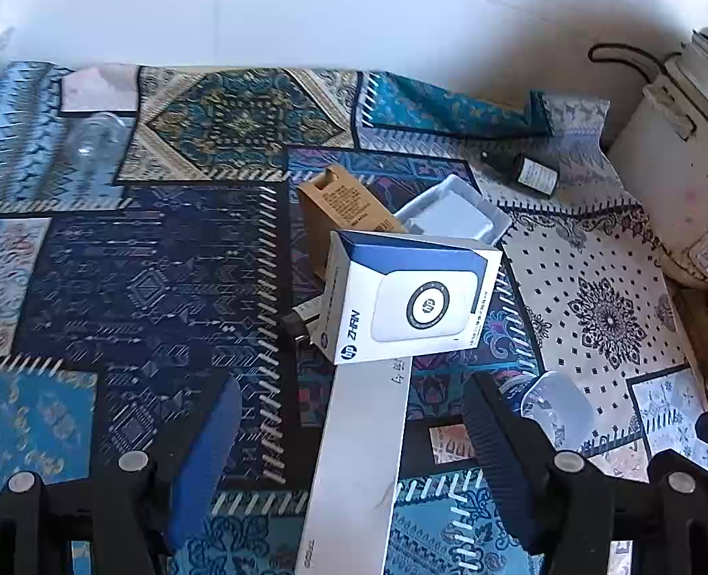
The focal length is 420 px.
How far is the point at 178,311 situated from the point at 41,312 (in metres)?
0.11

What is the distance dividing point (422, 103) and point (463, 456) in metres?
0.36

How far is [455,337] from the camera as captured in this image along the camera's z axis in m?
0.27

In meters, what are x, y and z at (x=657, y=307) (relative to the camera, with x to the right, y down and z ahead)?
(0.344, 0.025, 0.378)

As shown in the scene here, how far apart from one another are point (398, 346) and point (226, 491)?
0.14 m

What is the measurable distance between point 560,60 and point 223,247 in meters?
0.43

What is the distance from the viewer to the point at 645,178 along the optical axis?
1.211 feet

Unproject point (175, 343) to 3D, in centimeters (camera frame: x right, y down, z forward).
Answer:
(-12.0, 3.9, 26.1)

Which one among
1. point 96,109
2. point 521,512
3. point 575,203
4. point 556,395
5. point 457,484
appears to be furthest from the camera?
point 575,203

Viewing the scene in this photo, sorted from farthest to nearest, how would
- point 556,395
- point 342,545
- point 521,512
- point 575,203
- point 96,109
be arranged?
point 575,203, point 96,109, point 556,395, point 342,545, point 521,512

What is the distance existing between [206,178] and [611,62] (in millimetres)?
492

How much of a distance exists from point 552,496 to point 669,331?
1.406 feet

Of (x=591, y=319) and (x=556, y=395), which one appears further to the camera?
(x=591, y=319)

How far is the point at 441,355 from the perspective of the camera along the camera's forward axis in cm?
29.7

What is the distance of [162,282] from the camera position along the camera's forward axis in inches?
11.11

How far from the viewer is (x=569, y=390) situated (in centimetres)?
29.9

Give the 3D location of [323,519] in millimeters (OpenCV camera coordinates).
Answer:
(-17, 130, 205)

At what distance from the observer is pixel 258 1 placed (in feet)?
1.06

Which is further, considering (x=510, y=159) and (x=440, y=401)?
(x=510, y=159)

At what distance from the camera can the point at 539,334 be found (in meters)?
0.32

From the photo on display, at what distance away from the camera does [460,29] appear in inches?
14.41

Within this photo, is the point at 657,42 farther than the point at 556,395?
Yes

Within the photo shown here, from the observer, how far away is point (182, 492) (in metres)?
0.07
